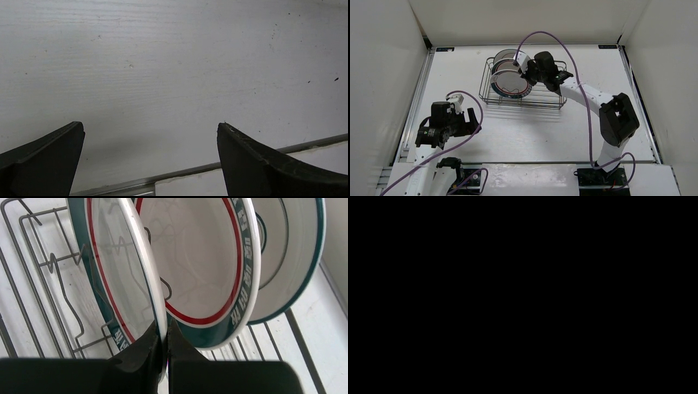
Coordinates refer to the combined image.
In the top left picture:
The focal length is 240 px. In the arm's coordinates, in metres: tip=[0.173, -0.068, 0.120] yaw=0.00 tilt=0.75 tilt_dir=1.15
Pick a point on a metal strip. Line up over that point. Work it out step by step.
Metal strip: pixel (119, 188)
Where the gripper would land: (114, 95)
Offset right in the picture ≈ 0.002 m
Offset up in the picture ≈ -0.111 m
Picture right, in the arm's axes = (cos(yaw), sin(yaw)) = (cos(0.00), sin(0.00)) = (1.000, 0.000)
Picture up, in the arm's axes = (-sin(yaw), cos(yaw)) = (0.000, 1.000)
Move = offset right × picture right + offset up × picture up = 0.002 × (1.000, 0.000) + (-0.111) × (0.000, 1.000) = (0.002, -0.111) m
Target = tip + move = (0.173, -0.068) + (0.002, -0.111) = (0.175, -0.179) m
Distance to move = √(0.002² + (-0.111)²) = 0.111 m
Lined up already (within 0.02 m)? 0.111 ≥ 0.02, so no
